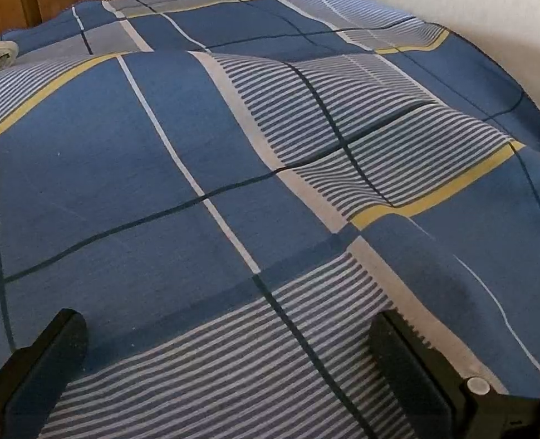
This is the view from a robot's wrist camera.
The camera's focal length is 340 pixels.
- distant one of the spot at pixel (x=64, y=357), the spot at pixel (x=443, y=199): The spot at pixel (x=443, y=199).
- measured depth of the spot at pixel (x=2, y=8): 243 millimetres.
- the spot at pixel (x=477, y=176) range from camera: 160 millimetres.
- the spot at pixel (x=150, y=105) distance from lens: 163 millimetres.
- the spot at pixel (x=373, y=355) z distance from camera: 105 millimetres.
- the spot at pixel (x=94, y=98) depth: 158 millimetres.
